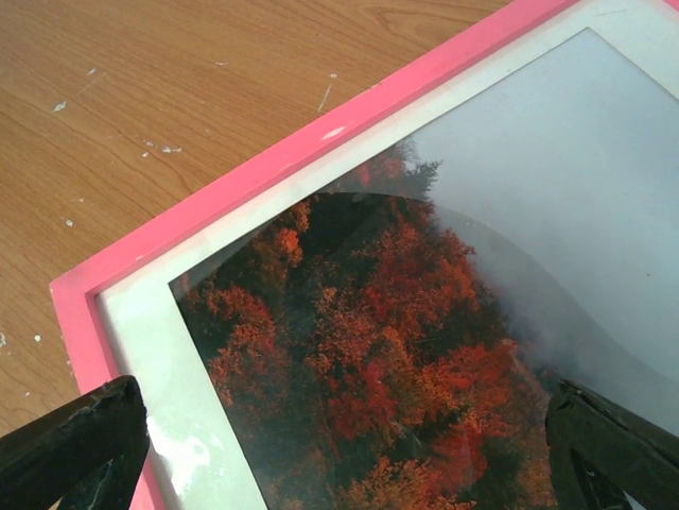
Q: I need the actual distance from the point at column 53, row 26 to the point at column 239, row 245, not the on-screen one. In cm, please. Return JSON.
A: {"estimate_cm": 29.7}
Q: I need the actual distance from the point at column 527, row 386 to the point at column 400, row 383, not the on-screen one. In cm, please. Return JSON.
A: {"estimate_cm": 6.1}
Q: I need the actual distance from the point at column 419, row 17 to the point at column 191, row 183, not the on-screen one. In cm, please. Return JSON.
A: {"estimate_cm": 19.9}
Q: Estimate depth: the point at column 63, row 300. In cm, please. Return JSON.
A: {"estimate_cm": 24.8}
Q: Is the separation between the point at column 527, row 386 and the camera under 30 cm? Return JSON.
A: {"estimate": true}
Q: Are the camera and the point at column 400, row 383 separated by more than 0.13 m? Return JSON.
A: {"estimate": true}
